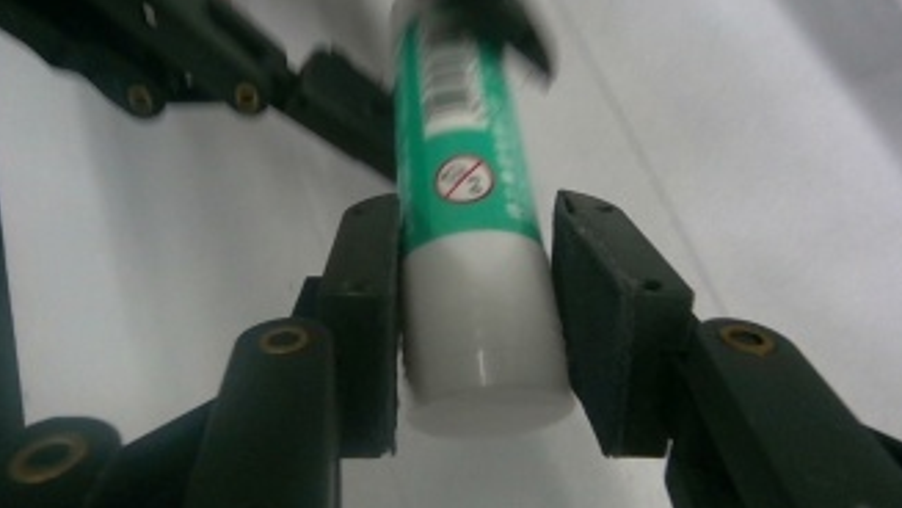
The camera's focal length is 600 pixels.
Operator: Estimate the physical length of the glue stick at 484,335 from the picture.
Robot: 6.4 centimeters or so.
